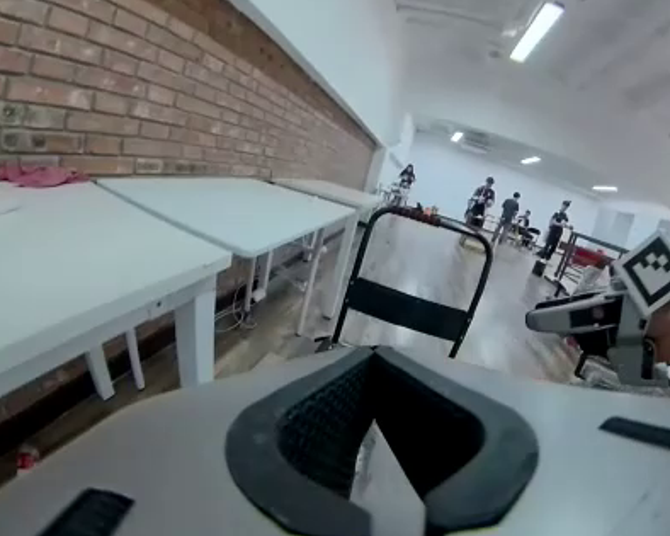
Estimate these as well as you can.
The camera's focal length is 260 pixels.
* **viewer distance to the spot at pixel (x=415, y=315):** 1.0m.
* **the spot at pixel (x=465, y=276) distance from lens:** 3.0m.
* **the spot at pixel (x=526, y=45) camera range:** 1.6m.
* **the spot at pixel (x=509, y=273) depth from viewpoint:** 3.5m.
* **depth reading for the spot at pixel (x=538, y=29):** 1.3m.
